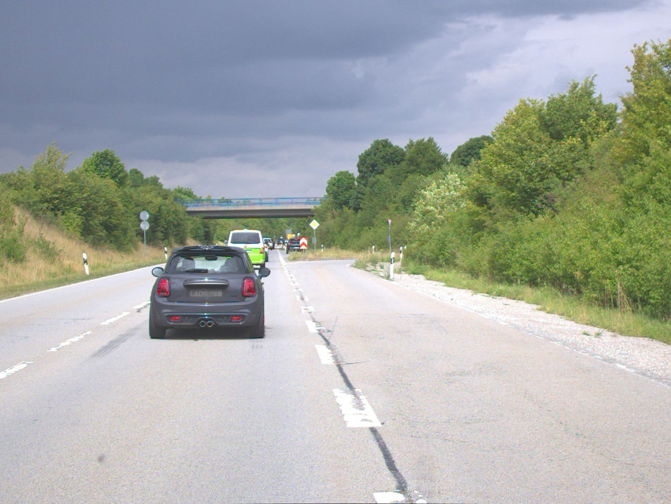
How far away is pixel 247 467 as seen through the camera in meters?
9.85

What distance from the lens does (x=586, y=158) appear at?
5409 centimetres

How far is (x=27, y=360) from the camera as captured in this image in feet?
60.5

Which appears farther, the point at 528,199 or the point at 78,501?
the point at 528,199

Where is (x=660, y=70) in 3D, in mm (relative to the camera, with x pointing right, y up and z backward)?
(10205, 5635, -44982)

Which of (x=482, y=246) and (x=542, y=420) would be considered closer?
(x=542, y=420)

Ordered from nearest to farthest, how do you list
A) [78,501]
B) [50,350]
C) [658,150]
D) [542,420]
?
[78,501] < [542,420] < [50,350] < [658,150]

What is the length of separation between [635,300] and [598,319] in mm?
1630

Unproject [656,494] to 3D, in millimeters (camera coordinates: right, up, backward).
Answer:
(1967, -1473, -8801)

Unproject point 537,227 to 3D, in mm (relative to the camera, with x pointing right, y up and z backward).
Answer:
(6650, 822, -47308)

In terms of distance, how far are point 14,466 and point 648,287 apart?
21365 mm

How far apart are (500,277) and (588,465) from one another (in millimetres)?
42780

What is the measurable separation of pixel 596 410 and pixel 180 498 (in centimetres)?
543

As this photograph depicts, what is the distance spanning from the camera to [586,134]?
181 feet

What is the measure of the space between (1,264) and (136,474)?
47645 millimetres

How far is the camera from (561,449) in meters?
10.5

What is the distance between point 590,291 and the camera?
124 feet

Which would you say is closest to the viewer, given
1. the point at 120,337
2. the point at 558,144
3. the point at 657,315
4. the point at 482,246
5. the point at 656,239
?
the point at 120,337

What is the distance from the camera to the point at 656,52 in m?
45.4

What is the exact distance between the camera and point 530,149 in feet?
186

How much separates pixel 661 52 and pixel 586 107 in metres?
10.3

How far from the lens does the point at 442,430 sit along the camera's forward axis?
11.6 meters

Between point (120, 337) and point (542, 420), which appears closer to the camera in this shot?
point (542, 420)
